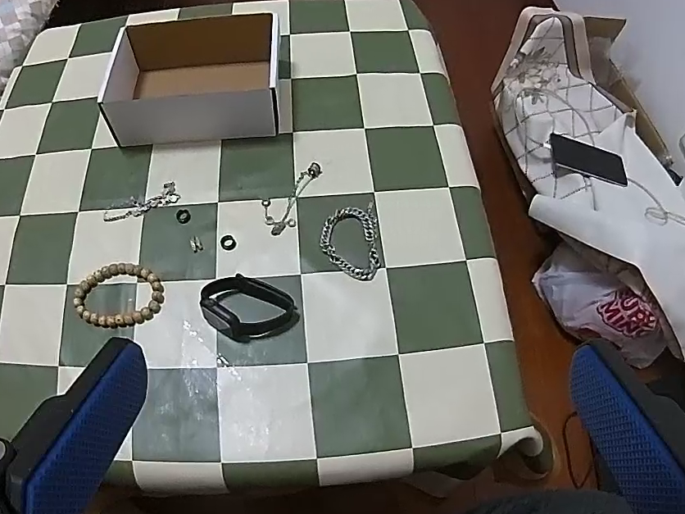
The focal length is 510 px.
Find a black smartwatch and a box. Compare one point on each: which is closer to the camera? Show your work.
Black smartwatch: at (223, 320), depth ≈ 38.8 cm
Box: at (187, 79), depth ≈ 56.6 cm
Depths: 38.8 < 56.6
Closer to the camera: black smartwatch
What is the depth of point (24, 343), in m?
0.387
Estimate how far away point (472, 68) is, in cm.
126.2
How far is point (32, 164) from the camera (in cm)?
49.3
